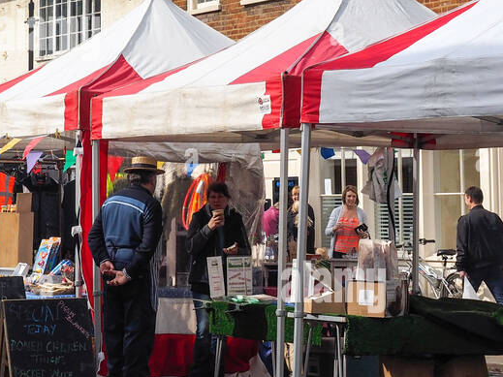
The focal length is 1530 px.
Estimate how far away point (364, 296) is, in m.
11.297
